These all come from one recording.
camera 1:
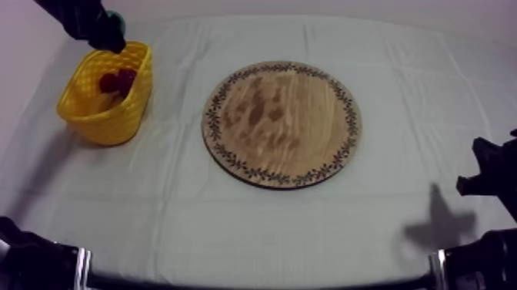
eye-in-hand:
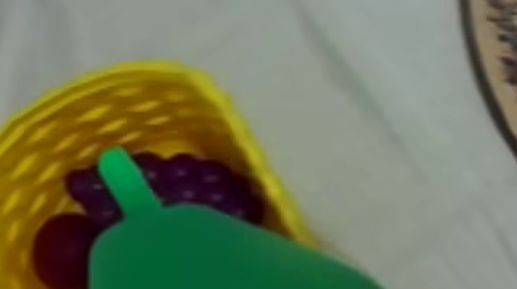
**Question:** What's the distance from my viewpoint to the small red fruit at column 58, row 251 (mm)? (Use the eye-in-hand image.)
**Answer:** 336 mm

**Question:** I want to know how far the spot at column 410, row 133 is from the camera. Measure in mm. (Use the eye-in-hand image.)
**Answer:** 363 mm

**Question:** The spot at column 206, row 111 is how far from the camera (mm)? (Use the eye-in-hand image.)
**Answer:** 307 mm

